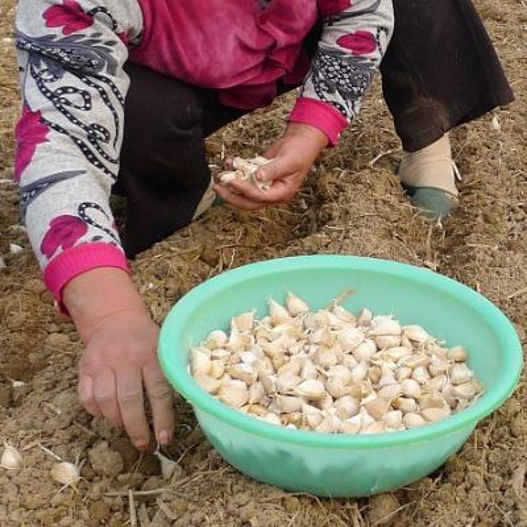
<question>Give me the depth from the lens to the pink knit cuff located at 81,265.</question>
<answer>About 143.6 centimetres from the camera.</answer>
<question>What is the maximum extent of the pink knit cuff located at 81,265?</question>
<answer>Estimated 8.2 centimetres.</answer>
